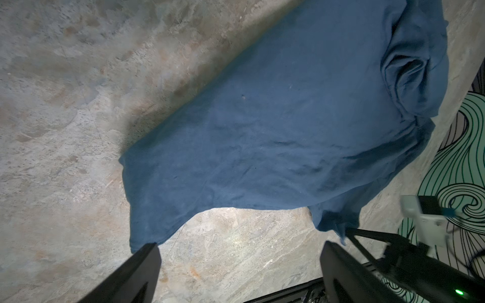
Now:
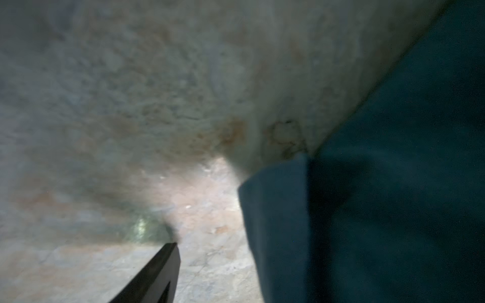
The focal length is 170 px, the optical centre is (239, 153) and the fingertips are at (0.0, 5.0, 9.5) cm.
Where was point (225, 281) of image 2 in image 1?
[199, 242]
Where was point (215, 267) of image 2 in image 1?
[191, 227]
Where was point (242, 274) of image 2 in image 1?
[209, 236]
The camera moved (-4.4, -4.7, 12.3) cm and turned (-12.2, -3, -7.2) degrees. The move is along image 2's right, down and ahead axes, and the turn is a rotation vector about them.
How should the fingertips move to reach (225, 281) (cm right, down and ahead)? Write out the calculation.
Same point in image 1: (199, 242)
Lens distortion: small
With the camera's turn undone = (199, 242) rotated by (12.2, 3, 7.2) degrees = (203, 195)
Shift in y = 195 - 281 = -86 px
Pixels from centre = 195 - 153 = 42 px
Depth = (focal length * move down - pixels from centre * move ahead) / shift = (170 * (-4.7) - 42 * 12.3) / (-86) = (-799 - 516.6) / (-86) = -1315.6 / (-86) = 15.3 cm
Right of the camera: about -1.2 cm
Down from the camera: about 10.8 cm
From the fingertips = (right, down, depth) - fingertips = (-1.2, 10.8, 15.3) - (0.0, 5.0, 9.5) = (-1.2, 5.8, 5.8) cm
Between the fingers? no
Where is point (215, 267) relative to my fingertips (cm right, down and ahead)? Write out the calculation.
Same point in image 1: (191, 227)
Lens distortion: small
With the camera's turn undone = (191, 227) rotated by (12.2, 3, 7.2) degrees = (197, 181)
Shift in y = 181 - 267 = -86 px
Pixels from centre = 181 - 153 = 28 px
Depth = (focal length * move down - pixels from centre * move ahead) / shift = (170 * (-4.7) - 28 * 12.3) / (-86) = (-799 - 344.4) / (-86) = -1143.4 / (-86) = 13.3 cm
Right of the camera: about -1.9 cm
Down from the camera: about 8.3 cm
From the fingertips = (right, down, depth) - fingertips = (-1.9, 8.3, 13.3) - (0.0, 5.0, 9.5) = (-1.9, 3.3, 3.8) cm
Between the fingers? no
